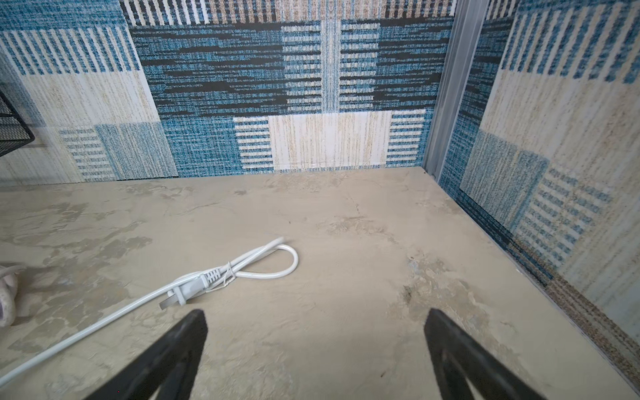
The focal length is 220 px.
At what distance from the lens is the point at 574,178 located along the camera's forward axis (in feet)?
0.817

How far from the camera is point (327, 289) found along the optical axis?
0.816 feet

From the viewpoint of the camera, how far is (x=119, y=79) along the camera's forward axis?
40.8 cm

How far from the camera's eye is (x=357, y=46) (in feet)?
1.324

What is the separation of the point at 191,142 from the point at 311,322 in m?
0.419

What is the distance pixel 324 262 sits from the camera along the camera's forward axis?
27.9 centimetres

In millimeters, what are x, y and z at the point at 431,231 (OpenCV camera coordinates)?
(164, 46, 321)

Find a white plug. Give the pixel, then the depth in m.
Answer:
(182,290), 0.231 m

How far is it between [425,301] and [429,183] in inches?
9.93

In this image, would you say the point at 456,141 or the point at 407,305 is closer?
the point at 407,305

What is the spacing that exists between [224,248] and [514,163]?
1.379 feet

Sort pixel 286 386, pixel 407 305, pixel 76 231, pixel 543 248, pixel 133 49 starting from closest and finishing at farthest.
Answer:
pixel 286 386 → pixel 407 305 → pixel 543 248 → pixel 76 231 → pixel 133 49

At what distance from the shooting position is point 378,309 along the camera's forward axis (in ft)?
0.750

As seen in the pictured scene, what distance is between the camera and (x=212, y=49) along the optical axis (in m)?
0.395

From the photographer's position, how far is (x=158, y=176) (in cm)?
49.6

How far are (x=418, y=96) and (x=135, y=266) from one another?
53.4cm

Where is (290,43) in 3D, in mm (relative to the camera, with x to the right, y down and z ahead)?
(-45, -254, 396)

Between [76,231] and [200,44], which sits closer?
[76,231]
